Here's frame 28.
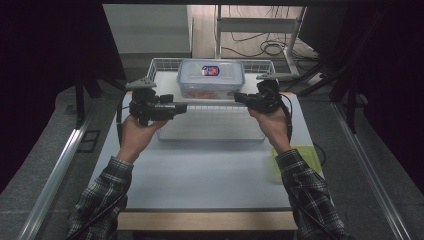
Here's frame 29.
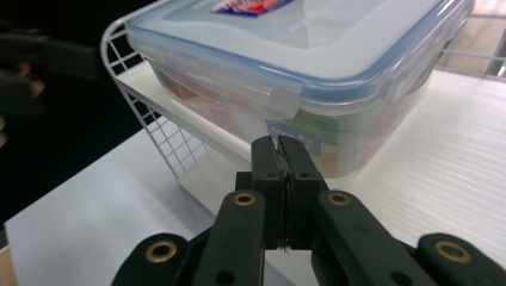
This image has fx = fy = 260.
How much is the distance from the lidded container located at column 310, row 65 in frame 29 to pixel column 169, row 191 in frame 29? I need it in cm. 37.4
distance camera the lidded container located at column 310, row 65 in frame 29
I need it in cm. 10.6
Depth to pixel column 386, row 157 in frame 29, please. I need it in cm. 14.3
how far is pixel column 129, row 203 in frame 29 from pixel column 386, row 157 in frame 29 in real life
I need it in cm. 40.4
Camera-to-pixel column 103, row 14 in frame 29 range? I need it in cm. 88.8
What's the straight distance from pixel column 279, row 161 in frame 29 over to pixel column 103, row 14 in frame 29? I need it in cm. 105.3
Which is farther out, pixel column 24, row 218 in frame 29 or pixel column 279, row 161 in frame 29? pixel column 24, row 218 in frame 29
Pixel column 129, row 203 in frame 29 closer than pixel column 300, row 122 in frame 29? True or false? False.
